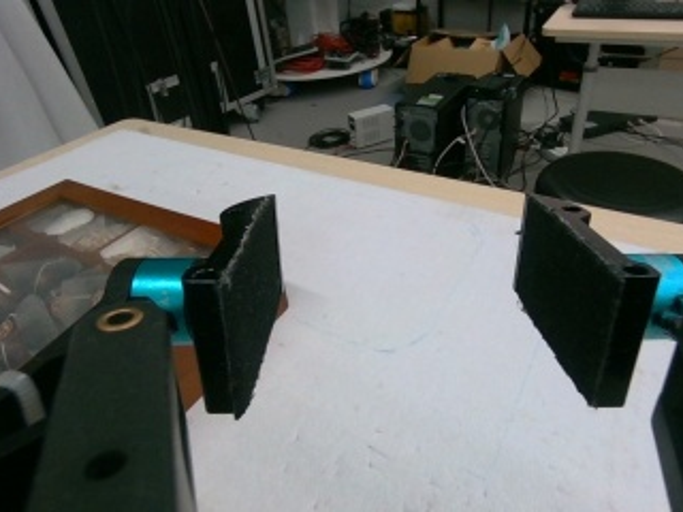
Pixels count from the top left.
does the camera sit more than 20 cm from point x=299, y=406
(yes/no)

yes

does the camera sit more than 220 cm from point x=641, y=163
(yes/no)

no

does the camera sit more than 200 cm from point x=291, y=30
(yes/no)

yes

does the camera sit more than 30 cm from point x=346, y=203
(yes/no)

yes

does the camera sit more than 60 cm from point x=82, y=210
(yes/no)

no

does the camera sit more than 290 cm from point x=671, y=107
(yes/no)

no

Would point x=105, y=299 be more than 10 cm from the camera in this shot? (yes/no)

no

